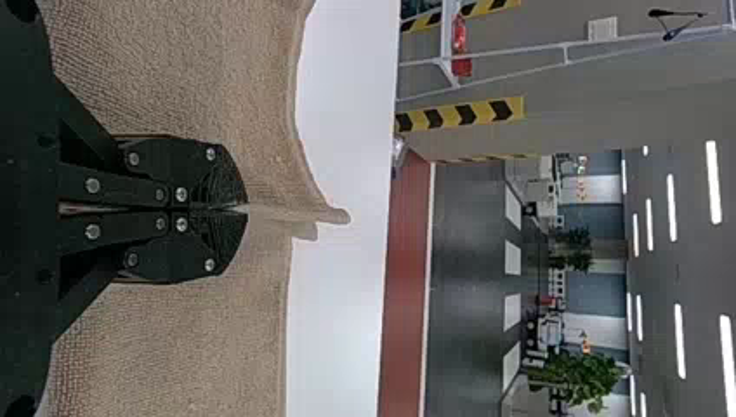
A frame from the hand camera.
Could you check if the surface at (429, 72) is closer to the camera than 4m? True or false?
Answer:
true
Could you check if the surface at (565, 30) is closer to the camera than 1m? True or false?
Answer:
false
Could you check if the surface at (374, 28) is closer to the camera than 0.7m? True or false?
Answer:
true
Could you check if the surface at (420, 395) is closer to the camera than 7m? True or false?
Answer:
true
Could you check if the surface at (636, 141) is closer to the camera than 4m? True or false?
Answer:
true
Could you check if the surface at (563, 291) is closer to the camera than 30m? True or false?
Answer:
true
